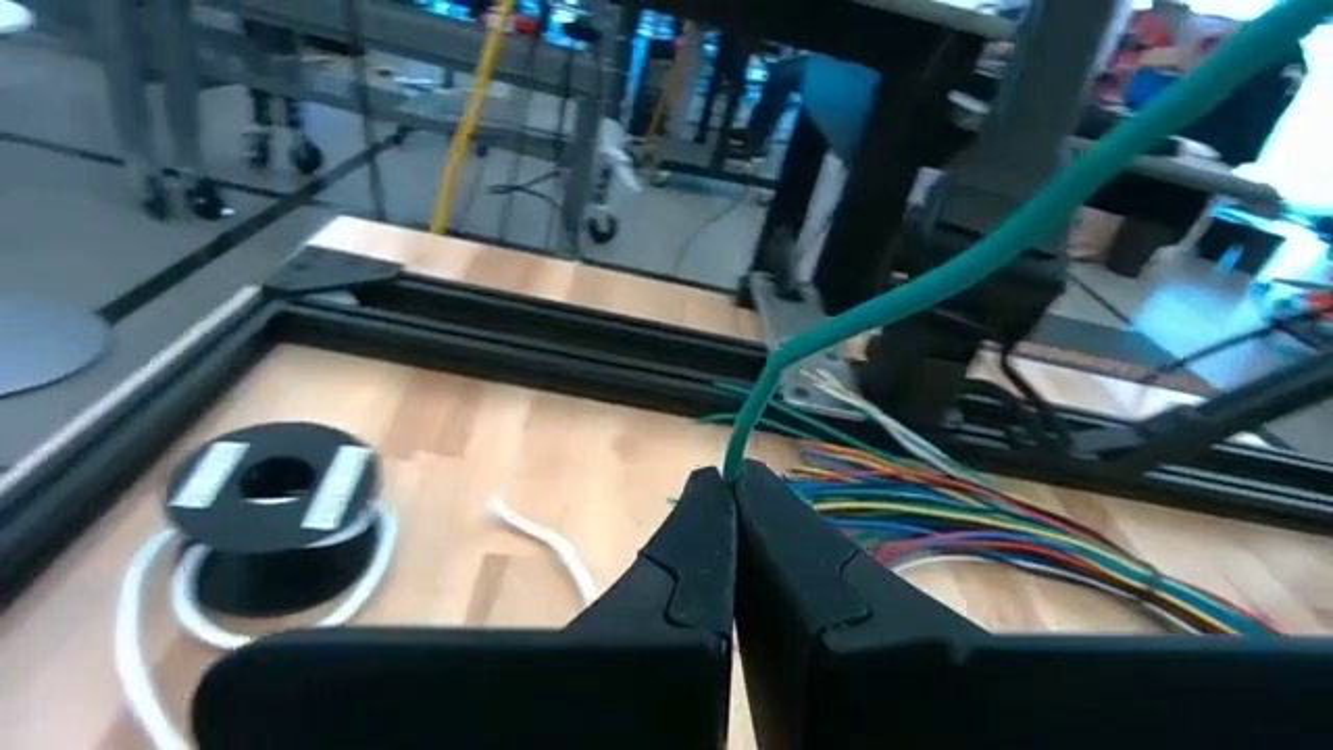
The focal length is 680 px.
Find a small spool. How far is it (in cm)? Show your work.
Position in the image: (275, 490)
Edge pixels: (273, 423), (273, 615)
Size in pixels = 615 − 423 = 192 px
Real size ≈ 7.2 cm
Distance from the camera = focal length × real size ÷ size in pixels = 680 × 7.2 ÷ 192 = 25.5 cm
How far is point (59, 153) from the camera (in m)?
2.19
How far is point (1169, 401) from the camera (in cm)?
56.5
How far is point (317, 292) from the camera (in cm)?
37.4
